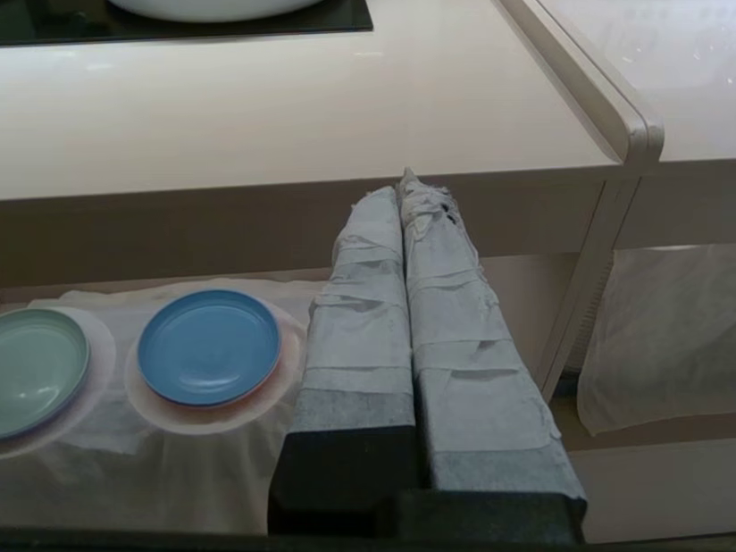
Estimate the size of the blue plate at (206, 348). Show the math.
Physical span: about 19.3 cm
Opposite edges: (138, 348), (279, 348)
Apparent span = 279 - 138 = 141 px
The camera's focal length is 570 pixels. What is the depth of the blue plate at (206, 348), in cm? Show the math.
Depth = focal length * physical span / apparent span = 570 * 19.3 / 141 = 78.0 cm
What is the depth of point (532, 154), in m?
0.45
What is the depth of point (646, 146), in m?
0.43
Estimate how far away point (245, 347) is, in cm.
80.1
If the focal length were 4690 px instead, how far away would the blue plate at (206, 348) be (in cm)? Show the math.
Depth = focal length * physical span / apparent span = 4690 * 19.3 / 141 = 642.0 cm
